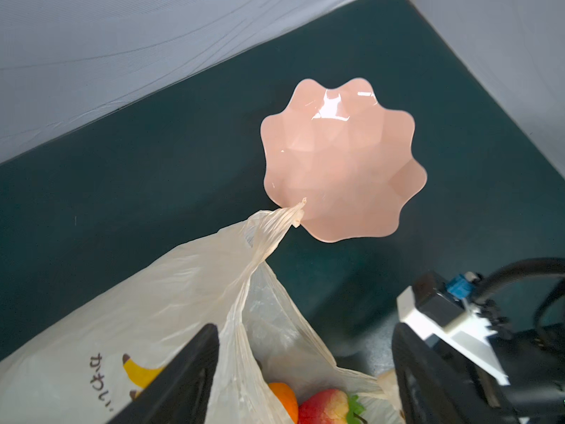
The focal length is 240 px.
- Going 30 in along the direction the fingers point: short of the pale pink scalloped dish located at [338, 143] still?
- no
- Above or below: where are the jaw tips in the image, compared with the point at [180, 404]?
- The jaw tips appear above the point at [180, 404] in the image.
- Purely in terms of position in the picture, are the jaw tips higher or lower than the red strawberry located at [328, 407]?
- In the picture, the jaw tips appear higher than the red strawberry located at [328, 407].
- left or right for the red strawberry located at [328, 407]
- Right for the red strawberry located at [328, 407].
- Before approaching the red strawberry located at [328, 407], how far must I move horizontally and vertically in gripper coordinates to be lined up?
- Aligning the claw with the red strawberry located at [328, 407] in the gripper's frame takes 3 cm right and 24 cm down.
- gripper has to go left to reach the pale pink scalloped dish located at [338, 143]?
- no
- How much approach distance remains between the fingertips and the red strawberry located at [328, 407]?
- The red strawberry located at [328, 407] is 9 cm ahead.
